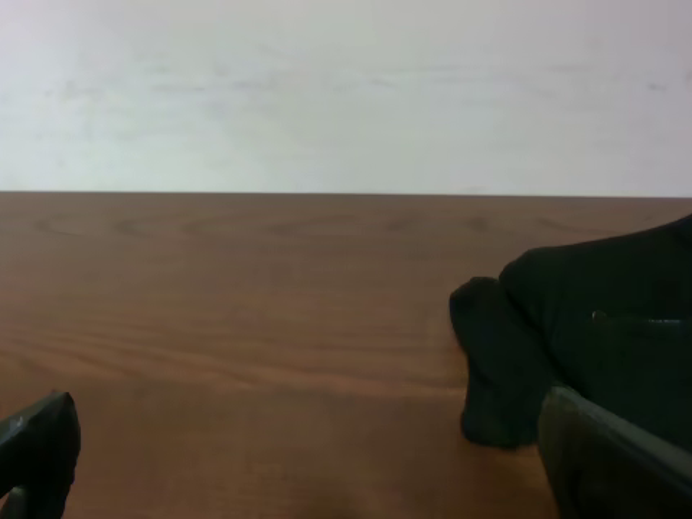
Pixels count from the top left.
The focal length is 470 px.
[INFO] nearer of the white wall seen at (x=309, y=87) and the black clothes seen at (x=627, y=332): black clothes
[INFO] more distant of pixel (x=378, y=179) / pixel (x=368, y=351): pixel (x=378, y=179)
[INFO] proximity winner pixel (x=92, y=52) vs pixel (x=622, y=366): pixel (x=622, y=366)
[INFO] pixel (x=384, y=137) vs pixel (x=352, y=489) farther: pixel (x=384, y=137)
